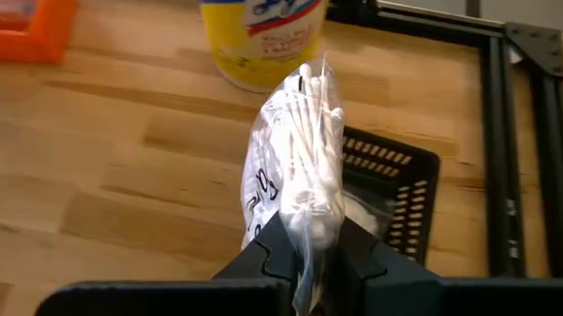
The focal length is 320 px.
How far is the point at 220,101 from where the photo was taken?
33.3 cm

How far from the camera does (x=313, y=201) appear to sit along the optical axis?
3.18 inches

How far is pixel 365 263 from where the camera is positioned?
0.064 m

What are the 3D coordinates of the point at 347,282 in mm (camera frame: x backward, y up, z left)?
(-67, -26, -14)

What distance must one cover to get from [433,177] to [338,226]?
212mm

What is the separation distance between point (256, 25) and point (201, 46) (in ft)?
0.471

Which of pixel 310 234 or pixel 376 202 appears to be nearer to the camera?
pixel 310 234

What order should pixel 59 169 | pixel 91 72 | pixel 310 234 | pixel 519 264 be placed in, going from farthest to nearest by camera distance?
pixel 91 72
pixel 59 169
pixel 519 264
pixel 310 234

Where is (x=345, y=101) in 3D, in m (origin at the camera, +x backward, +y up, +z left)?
(-0.343, 0.062, -0.069)

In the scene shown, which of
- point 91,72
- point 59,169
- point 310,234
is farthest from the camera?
point 91,72

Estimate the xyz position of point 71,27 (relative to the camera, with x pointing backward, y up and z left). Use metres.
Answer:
(-0.347, 0.146, 0.236)

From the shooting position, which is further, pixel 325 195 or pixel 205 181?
pixel 205 181

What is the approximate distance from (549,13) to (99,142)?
2383 mm

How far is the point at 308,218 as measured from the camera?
77 millimetres

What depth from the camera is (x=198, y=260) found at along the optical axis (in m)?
0.280

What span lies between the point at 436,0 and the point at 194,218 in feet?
6.489

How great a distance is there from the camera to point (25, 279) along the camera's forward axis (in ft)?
0.868

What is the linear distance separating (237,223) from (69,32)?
28.5 cm

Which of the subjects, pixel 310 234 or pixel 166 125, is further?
pixel 166 125

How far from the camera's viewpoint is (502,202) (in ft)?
0.951

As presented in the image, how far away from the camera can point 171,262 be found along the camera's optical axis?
0.278 metres

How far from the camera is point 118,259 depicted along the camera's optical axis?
0.903 ft

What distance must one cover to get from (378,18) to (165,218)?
12.56 inches
